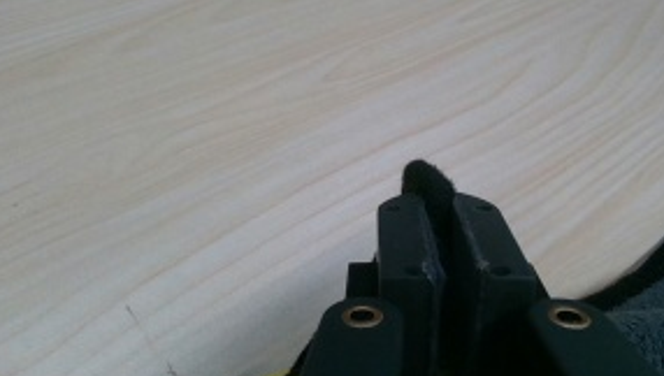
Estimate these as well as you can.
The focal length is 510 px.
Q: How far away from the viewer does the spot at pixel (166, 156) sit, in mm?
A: 216 millimeters
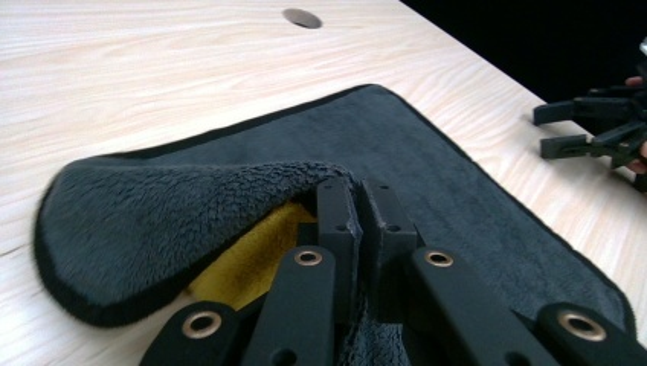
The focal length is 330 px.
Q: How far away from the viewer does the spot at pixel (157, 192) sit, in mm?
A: 135 millimeters
